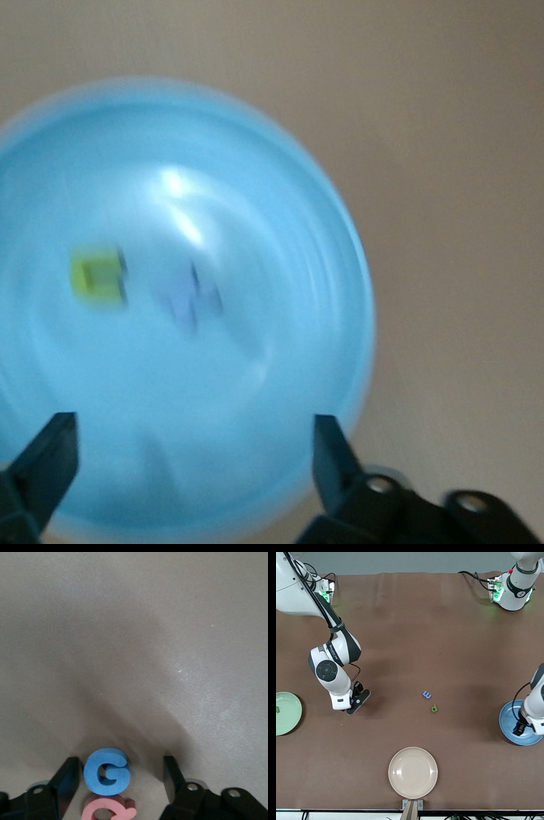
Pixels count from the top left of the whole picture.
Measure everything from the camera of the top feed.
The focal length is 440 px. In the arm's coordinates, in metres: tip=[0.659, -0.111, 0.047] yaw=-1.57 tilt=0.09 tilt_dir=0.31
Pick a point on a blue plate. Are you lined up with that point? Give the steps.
Blue plate: pixel (146, 307)
Spot straight below the gripper: (203, 408)
Error right in the image ≈ -0.026 m
Error up in the image ≈ 0.049 m
Image right, in the arm's axes = (cos(yaw), sin(yaw)) = (cos(-1.57), sin(-1.57)) = (0.001, -1.000)
Image up, in the arm's axes = (-sin(yaw), cos(yaw)) = (1.000, 0.001)
Move = error right · image right + error up · image up = -0.026 · (0.001, -1.000) + 0.049 · (1.000, 0.001) = (0.049, 0.026) m
Target = tip + move = (0.659, -0.111) + (0.049, 0.026) = (0.708, -0.085) m
Distance to move = √(0.049² + 0.026²) = 0.055 m
Lined up (within 0.02 m)? 0.055 ≥ 0.02, so no
